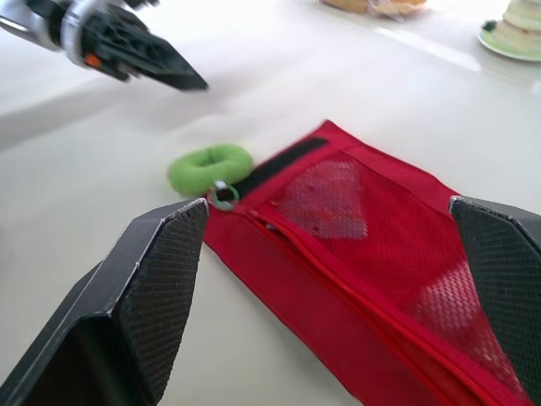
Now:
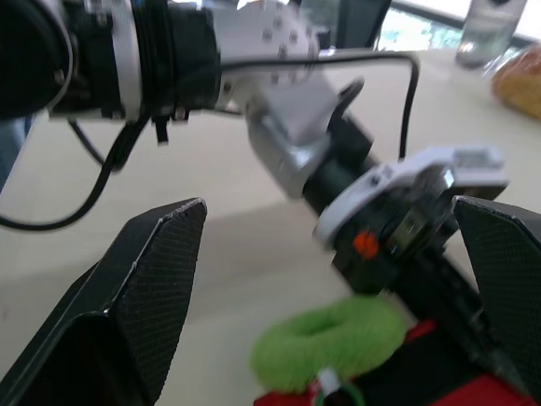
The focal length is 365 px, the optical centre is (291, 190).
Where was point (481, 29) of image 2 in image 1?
out of view
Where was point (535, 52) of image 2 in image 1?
out of view
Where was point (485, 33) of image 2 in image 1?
out of view
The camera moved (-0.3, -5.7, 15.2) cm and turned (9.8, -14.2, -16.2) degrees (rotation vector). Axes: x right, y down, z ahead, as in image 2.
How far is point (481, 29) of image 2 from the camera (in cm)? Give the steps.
In image 1: out of view, so can't triangulate
Depth by eye ≈ 59.8 cm
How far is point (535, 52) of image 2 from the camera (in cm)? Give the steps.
In image 1: out of view, so can't triangulate
Depth by eye ≈ 47.2 cm
